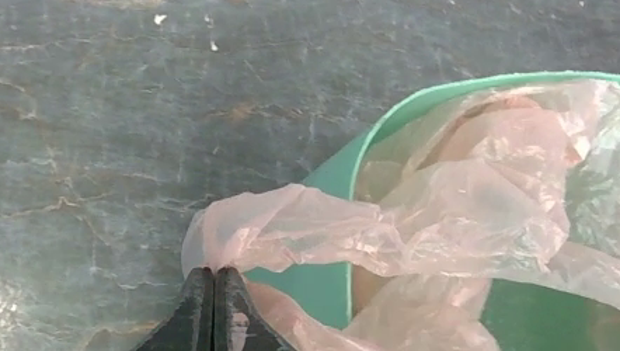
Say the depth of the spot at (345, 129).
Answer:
509mm
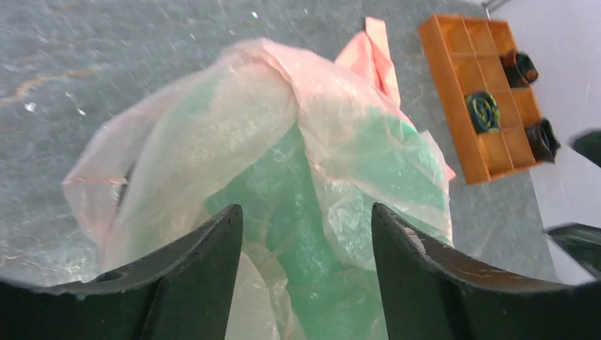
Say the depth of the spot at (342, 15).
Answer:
603mm
